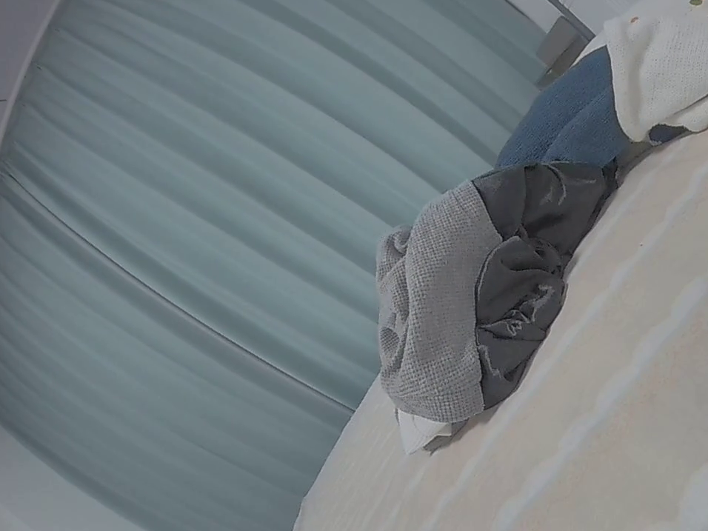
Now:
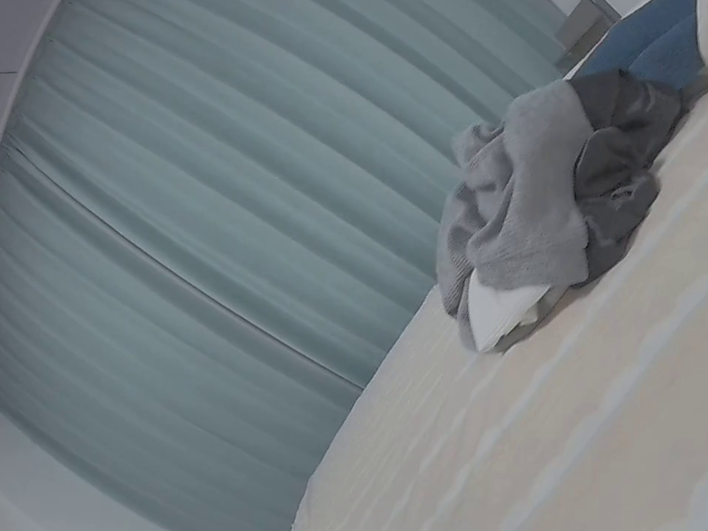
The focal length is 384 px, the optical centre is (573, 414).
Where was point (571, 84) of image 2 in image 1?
[476, 187]
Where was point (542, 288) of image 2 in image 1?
[442, 422]
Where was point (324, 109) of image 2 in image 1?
[306, 137]
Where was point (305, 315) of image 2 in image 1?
[296, 340]
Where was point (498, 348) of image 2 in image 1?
[425, 449]
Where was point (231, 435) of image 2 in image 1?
[229, 454]
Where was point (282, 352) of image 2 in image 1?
[275, 375]
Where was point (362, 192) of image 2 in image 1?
[347, 220]
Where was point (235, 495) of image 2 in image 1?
[234, 510]
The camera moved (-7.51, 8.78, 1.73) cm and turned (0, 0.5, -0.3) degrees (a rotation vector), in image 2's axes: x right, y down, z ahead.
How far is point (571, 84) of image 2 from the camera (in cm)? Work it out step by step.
Match in image 1: (476, 187)
Lens distortion: too large to triangulate
Depth ≈ 25.0 cm
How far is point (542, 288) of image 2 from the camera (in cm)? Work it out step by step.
Match in image 1: (442, 422)
Lens distortion: small
Without the rotation = (442, 422) rotated by (0, -0.5, 0.3) degrees = (438, 421)
Parallax in y = 421 - 288 = 133 px
Pixels from centre = 421 - 414 = 7 px
Depth = (focal length · move down - pixels from centre · move ahead) / parallax = (384 · 8.78 - 7 · 1.73) / 133 = (3371.52 - 12.11) / 133 = 3359.41 / 133 = 25.3 cm
